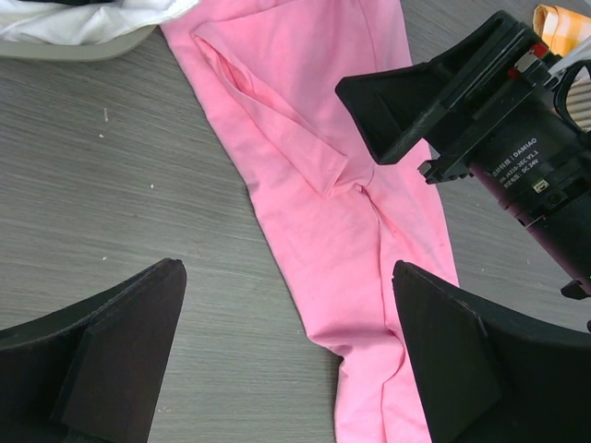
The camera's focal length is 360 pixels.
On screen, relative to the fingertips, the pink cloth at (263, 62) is higher.
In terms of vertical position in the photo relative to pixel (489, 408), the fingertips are further up.
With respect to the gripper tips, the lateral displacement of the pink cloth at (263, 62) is 1 in left.
